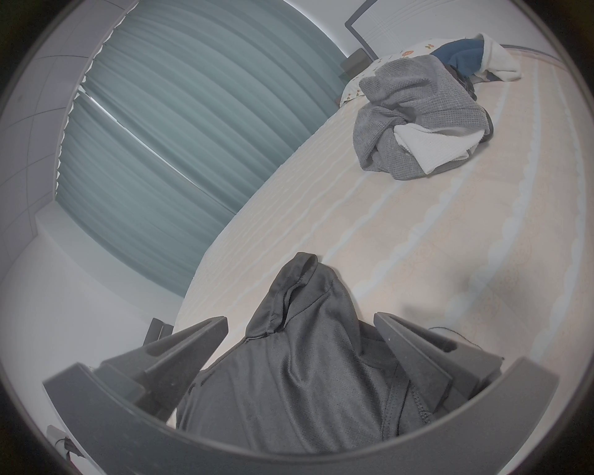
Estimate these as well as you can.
<question>what is distance of the spot at pixel x=327, y=292 to the camera
Give it in cm. Digits only.</question>
<answer>17.3</answer>
<question>Range to the spot at pixel x=190, y=154, in cm? Digits only.</question>
<answer>110.4</answer>
<question>Camera-wise, the spot at pixel x=183, y=160 or the spot at pixel x=308, y=187, which is closer?</question>
<answer>spot at pixel x=308, y=187</answer>
<question>how far away is the spot at pixel x=238, y=137 from the camera in this shot
Give it in cm. Digits only.</question>
<answer>111.6</answer>
<question>Give me the depth of the spot at pixel x=300, y=125. Give it in cm. Digits only.</question>
<answer>113.8</answer>
<question>In this picture, how far from the camera is the spot at pixel x=273, y=129, in cm? Digits only.</question>
<answer>112.9</answer>
<question>how far between the spot at pixel x=190, y=154 and the spot at pixel x=308, y=187
Give it in cm. Digits only.</question>
<answer>128.3</answer>
